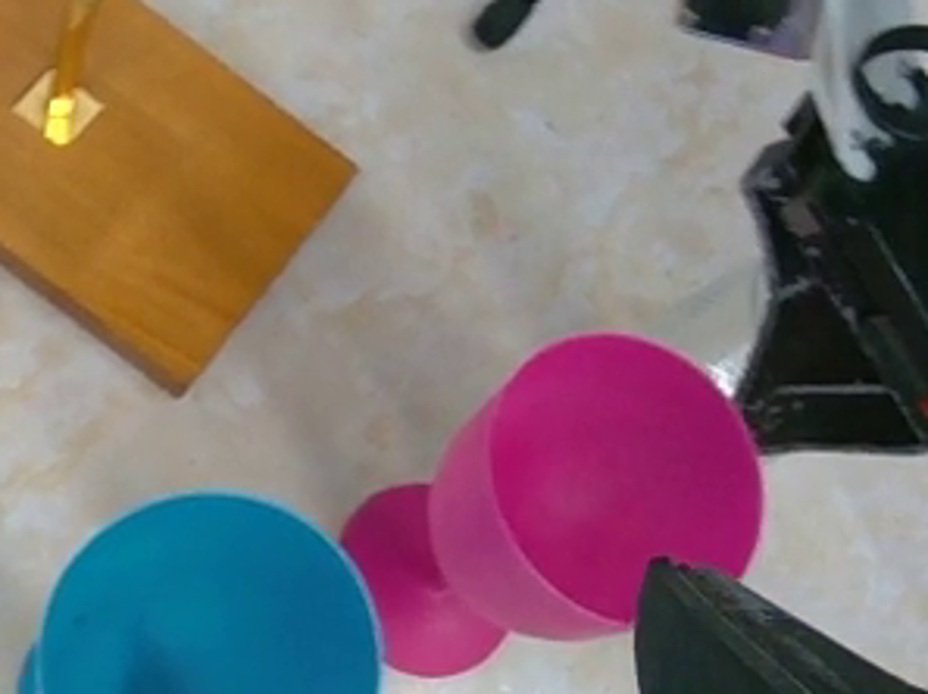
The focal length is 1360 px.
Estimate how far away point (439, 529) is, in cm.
40.4
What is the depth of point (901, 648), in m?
0.57
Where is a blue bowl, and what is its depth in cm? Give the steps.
Pixel: (198, 676)
Edges: (29, 659), (379, 659)
Apparent span = 379 - 29 = 350 px
Real span ≈ 8.7 cm
Distance = focal length · real span / apparent span = 1360 · 8.7 / 350 = 33.8 cm
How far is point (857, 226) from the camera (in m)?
0.35
